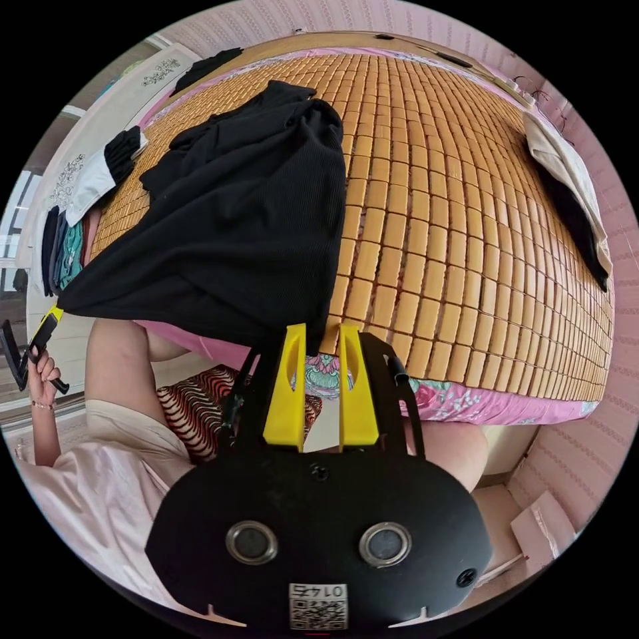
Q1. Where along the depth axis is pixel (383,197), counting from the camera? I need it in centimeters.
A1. That's 16.1 centimeters.

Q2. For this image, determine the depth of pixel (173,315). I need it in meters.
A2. That's 0.194 meters.

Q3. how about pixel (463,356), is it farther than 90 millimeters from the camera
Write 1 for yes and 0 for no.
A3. 1

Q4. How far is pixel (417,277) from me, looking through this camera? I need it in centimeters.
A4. Depth: 16.1 centimeters.

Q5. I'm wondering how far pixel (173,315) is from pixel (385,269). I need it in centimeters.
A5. Just about 25.4 centimeters.

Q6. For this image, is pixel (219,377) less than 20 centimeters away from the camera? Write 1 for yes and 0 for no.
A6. 0

